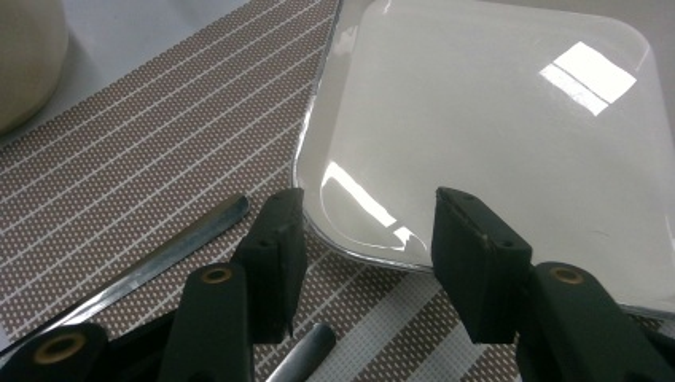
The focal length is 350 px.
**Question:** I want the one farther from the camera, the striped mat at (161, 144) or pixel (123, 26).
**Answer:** Pixel (123, 26)

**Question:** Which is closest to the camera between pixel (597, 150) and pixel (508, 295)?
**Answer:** Pixel (508, 295)

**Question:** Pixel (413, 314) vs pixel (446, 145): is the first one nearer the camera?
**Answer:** Yes

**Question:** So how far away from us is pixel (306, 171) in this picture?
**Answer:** 12.7 cm

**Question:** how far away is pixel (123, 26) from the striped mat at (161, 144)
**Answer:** 7.8 cm

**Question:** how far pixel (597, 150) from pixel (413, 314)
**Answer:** 10.2 cm

